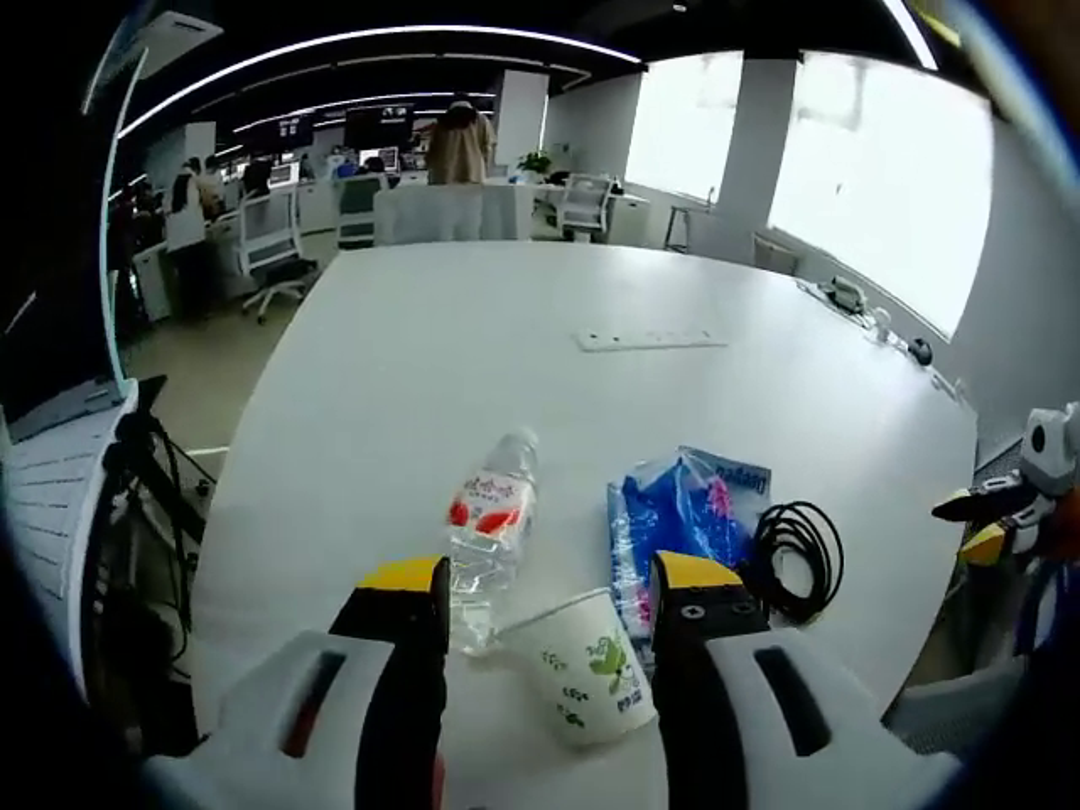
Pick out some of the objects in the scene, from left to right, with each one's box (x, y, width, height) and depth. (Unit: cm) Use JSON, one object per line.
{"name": "white office chair", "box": [240, 187, 74, 137], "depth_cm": 182.8}
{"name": "white office chair", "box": [338, 174, 50, 76], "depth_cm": 201.0}
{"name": "white office chair", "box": [375, 184, 109, 61], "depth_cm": 84.5}
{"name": "clear plastic bottle", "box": [447, 429, 91, 226], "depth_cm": 20.3}
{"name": "white office chair", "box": [479, 184, 56, 57], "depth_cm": 95.7}
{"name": "white paper cup", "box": [498, 589, 158, 157], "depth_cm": 13.9}
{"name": "green potted plant", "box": [518, 150, 34, 32], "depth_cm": 308.2}
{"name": "white office chair", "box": [555, 174, 59, 67], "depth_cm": 304.7}
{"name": "white power strip", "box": [574, 327, 153, 26], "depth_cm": 50.6}
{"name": "blue plastic package", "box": [608, 447, 163, 204], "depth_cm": 26.7}
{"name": "white office chair", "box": [685, 211, 68, 54], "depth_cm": 139.9}
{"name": "coiled black cable", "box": [739, 501, 105, 123], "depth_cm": 26.0}
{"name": "white office chair", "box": [753, 231, 47, 46], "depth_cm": 196.3}

